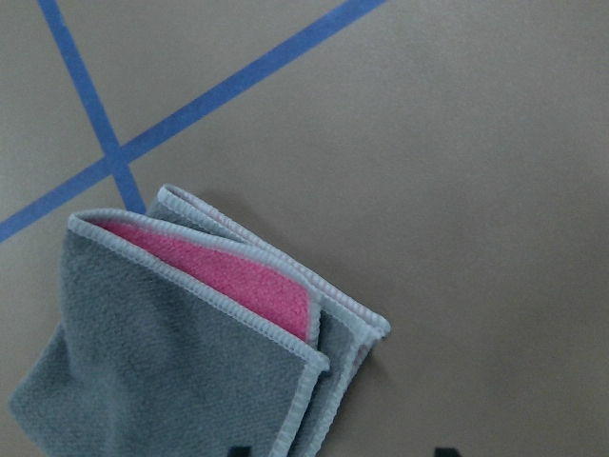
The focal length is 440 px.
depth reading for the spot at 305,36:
20 cm
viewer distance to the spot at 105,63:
23 cm
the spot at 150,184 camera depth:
21 cm
